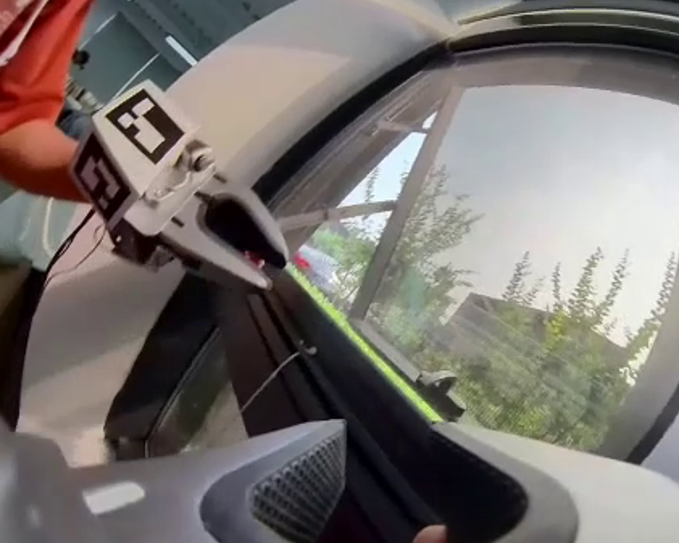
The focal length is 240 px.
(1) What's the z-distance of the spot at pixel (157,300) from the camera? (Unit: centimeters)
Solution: 45.1
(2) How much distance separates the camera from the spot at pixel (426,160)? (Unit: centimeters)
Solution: 59.4
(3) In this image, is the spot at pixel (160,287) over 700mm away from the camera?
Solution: No
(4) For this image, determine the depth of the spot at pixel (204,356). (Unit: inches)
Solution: 20.7
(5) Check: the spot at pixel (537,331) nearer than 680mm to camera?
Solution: Yes
